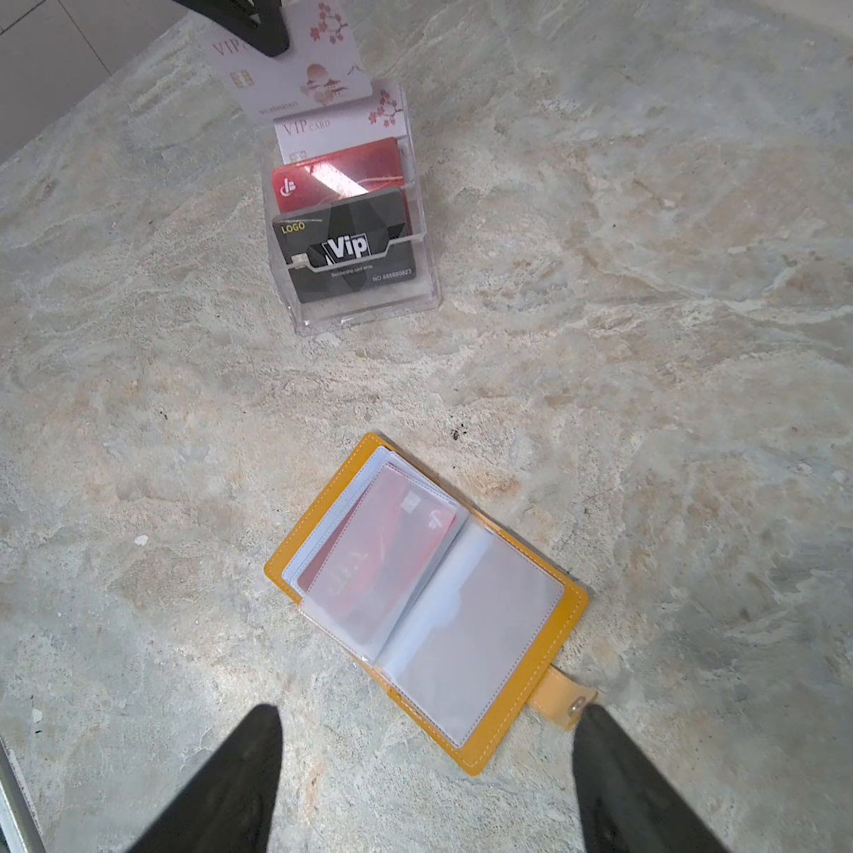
How far do I shift left or right to line up with the red card at pixel (x=379, y=553)? [centimetres]

left: 1.9 cm

How far must I push the gripper forward so the fingertips line up with the card holder at pixel (x=552, y=697)? [centimetres]

10.6 cm

Which way is the card holder at pixel (x=552, y=697) from the gripper, left or right?

right

how far till the fingertips are even with the whitish card at pixel (x=291, y=70)
[centimetres]

28.3 cm

